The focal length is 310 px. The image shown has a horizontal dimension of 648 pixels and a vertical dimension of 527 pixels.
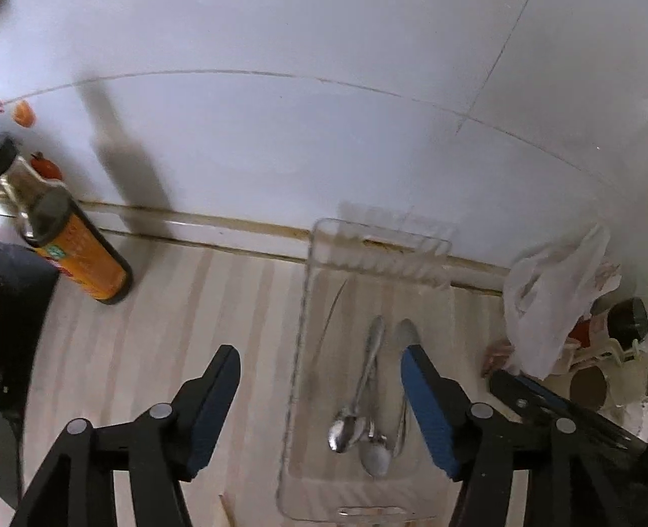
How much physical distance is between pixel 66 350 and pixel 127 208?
0.190 meters

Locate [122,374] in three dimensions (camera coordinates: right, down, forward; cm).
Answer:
(-22.0, 12.1, 26.9)

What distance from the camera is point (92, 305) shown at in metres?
0.288

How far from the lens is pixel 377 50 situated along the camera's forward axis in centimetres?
15.3

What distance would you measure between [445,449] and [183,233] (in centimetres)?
33.6

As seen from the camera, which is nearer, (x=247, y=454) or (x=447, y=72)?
(x=447, y=72)

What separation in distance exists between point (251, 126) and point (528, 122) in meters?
0.209

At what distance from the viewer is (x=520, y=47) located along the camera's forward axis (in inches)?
4.97

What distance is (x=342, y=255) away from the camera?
338 mm

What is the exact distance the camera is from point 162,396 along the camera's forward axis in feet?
0.884

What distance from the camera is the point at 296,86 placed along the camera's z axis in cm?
18.2

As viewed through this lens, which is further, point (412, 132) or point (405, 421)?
point (405, 421)

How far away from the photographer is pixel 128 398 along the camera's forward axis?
0.262 m

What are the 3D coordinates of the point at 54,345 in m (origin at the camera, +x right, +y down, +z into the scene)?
(-0.330, 0.100, 0.260)

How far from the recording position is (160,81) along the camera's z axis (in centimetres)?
17.4

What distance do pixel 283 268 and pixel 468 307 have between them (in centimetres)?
23.3

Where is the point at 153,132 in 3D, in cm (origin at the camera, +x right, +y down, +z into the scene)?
(-14.5, -11.3, 21.8)

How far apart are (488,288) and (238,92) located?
1.203ft

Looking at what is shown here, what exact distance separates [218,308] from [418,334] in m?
0.221

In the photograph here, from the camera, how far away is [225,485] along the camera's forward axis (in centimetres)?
24.9

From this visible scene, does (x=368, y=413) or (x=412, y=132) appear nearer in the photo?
(x=412, y=132)
